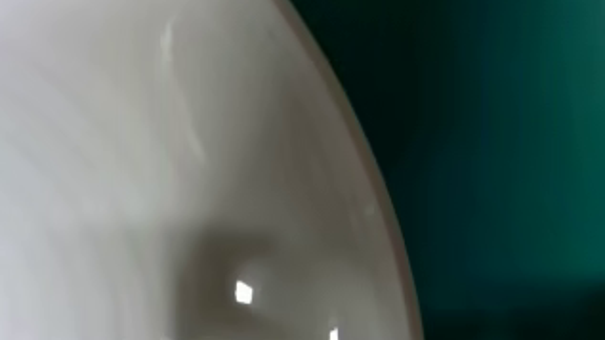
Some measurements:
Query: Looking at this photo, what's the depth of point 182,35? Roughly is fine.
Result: Approximately 9 cm.
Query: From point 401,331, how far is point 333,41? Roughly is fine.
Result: Approximately 5 cm.
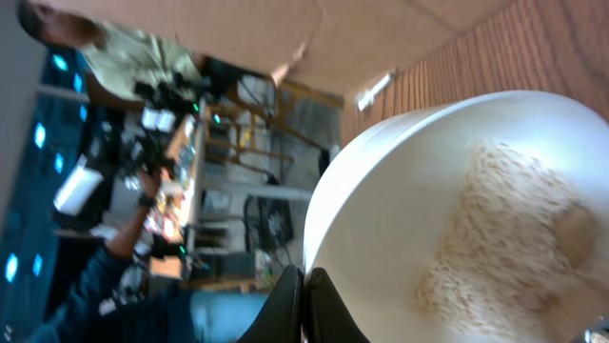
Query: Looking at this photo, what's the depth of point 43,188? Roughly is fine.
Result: Approximately 328 cm.
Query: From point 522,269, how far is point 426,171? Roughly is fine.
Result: Approximately 6 cm.
